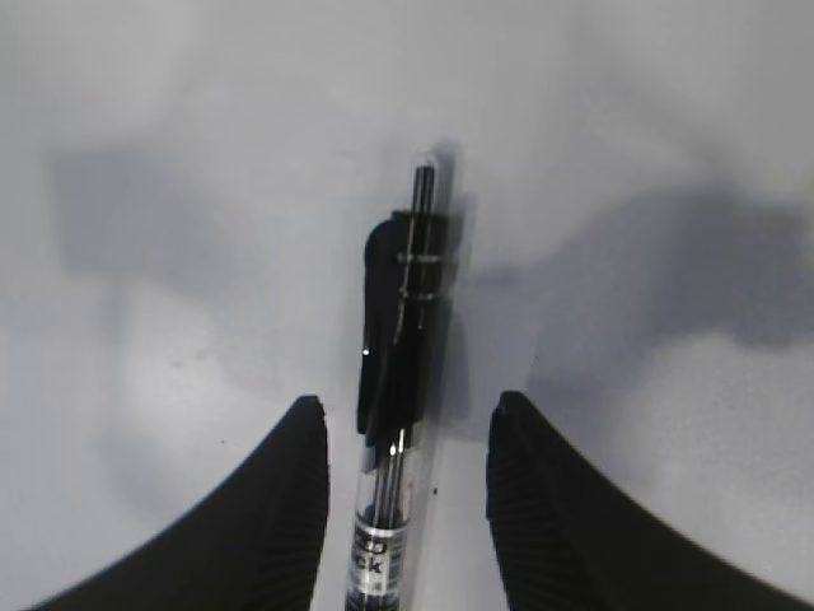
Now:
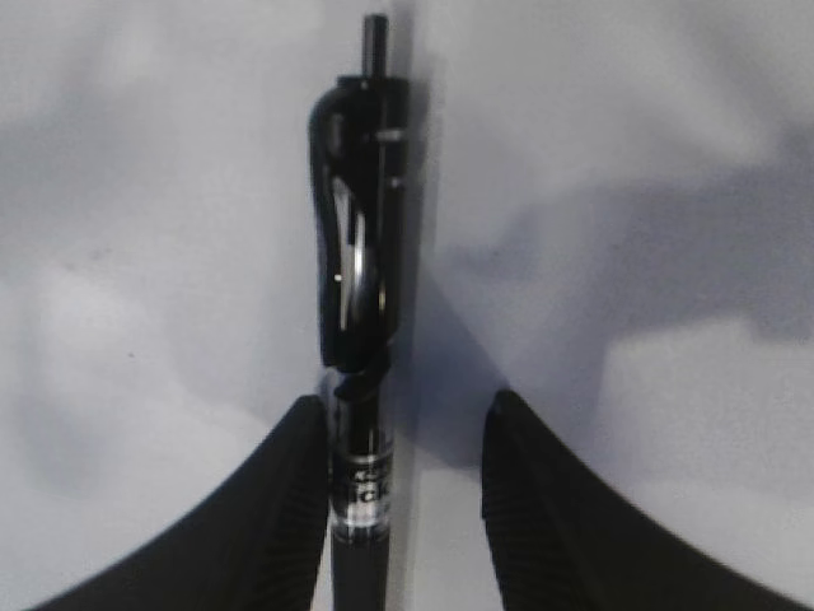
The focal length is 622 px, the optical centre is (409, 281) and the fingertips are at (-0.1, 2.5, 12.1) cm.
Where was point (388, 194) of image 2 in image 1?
[421, 304]
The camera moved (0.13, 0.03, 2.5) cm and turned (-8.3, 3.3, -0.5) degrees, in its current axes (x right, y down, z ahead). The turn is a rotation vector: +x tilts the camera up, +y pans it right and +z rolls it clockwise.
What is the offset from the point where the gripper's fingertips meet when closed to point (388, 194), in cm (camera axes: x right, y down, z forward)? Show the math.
In image 1: (421, 304)
Lens distortion: small
With the camera's turn undone = (421, 304) rotated by (8.3, -3.3, 0.5) degrees = (385, 214)
Shift in y = 214 - 194 = 20 px
Pixels from centre = 214 - 281 = -67 px
Depth = (focal length * move down - pixels from centre * move ahead) / shift = (622 * 0.03 - (-67) * 2.5) / 20 = (18.66 - (-167.5)) / 20 = 186.16 / 20 = 9.3 cm
Right of the camera = (x - centre x) * depth / focal length = (388 - 409) * 9.3 / 622 = -0.3 cm
Down from the camera = (y - centre y) * depth / focal length = (194 - 281) * 9.3 / 622 = -1.3 cm
From the fingertips = (right, down, depth) - fingertips = (-0.3, -1.3, 9.3) - (-0.1, 2.5, 12.1) = (-0.2, -3.8, -2.8) cm
Between the fingers? no
